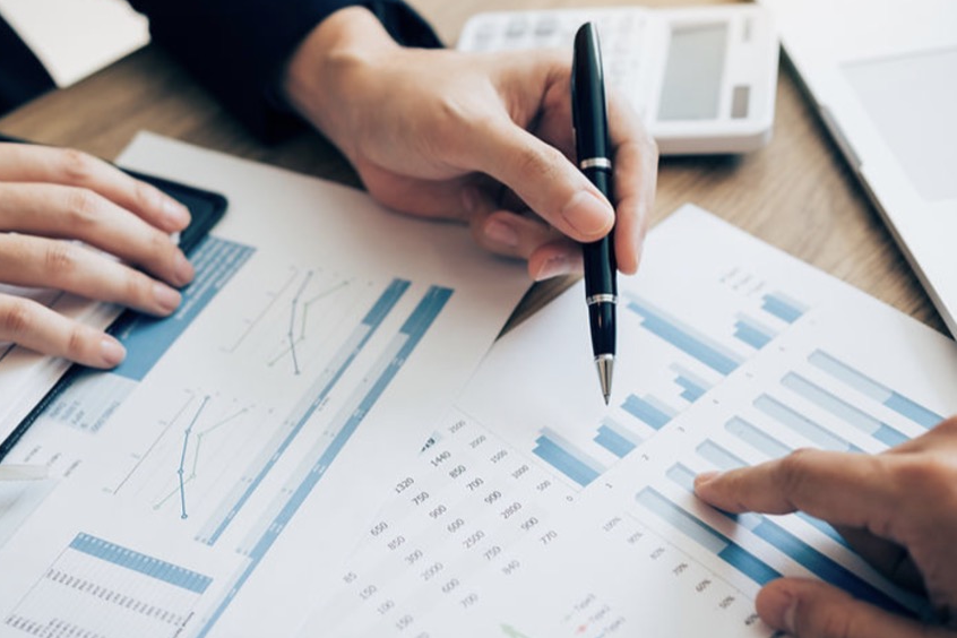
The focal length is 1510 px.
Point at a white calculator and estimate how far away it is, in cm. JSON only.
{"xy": [666, 66], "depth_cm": 63.5}
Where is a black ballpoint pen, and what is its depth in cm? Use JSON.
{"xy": [600, 175], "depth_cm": 55.6}
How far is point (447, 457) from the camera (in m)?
0.527
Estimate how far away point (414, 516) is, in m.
0.513
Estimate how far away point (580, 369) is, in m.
0.547
